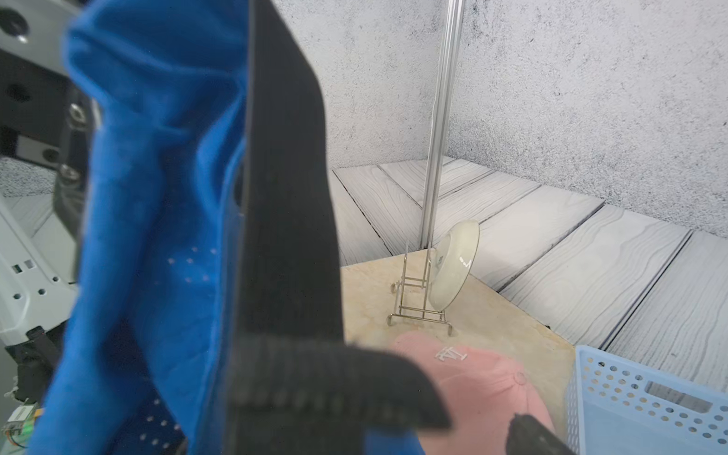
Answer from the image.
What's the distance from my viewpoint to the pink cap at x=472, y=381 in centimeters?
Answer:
36.2
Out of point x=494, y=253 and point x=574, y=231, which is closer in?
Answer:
point x=574, y=231
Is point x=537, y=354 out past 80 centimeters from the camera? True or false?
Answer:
False.
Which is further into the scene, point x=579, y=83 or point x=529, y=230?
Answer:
point x=529, y=230
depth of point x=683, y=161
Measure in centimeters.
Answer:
43.2
